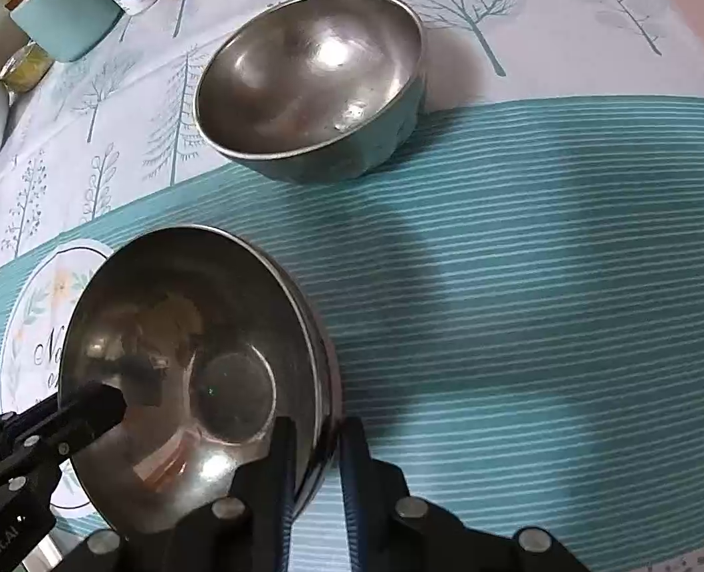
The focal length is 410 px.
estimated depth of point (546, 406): 145 millimetres
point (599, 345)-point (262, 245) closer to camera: Point (599, 345)
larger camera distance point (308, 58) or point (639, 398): Point (308, 58)
